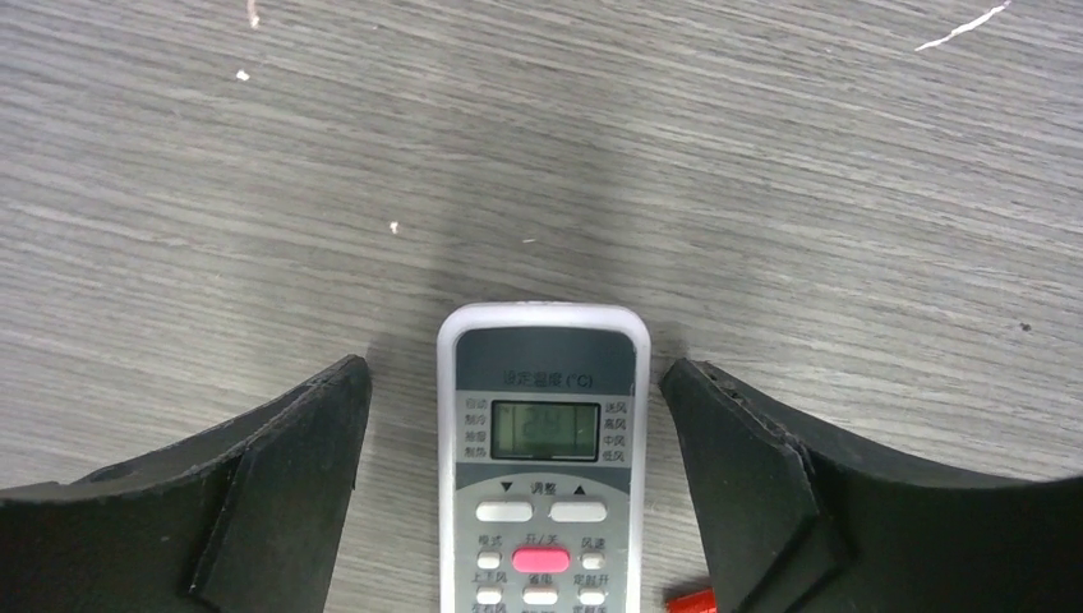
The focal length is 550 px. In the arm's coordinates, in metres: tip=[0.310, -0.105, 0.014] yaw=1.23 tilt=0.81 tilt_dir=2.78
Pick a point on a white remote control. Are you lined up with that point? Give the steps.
White remote control: pixel (543, 363)
Going straight down, the gripper lands at: (529, 375)
Error right in the picture ≈ 0.003 m
Error up in the picture ≈ 0.005 m
Picture right, in the arm's axes = (cos(yaw), sin(yaw)) = (cos(1.23), sin(1.23)) = (0.334, 0.942)
Picture up, in the arm's axes = (-sin(yaw), cos(yaw)) = (-0.942, 0.334)
Move = error right · picture right + error up · picture up = 0.003 · (0.334, 0.942) + 0.005 · (-0.942, 0.334) = (-0.004, 0.004) m
Target = tip + move = (0.310, -0.105) + (-0.004, 0.004) = (0.306, -0.101) m
Length of the move = √((-0.004)² + 0.004²) = 0.006 m
Lined up (within 0.02 m)? 0.006 < 0.02, so yes
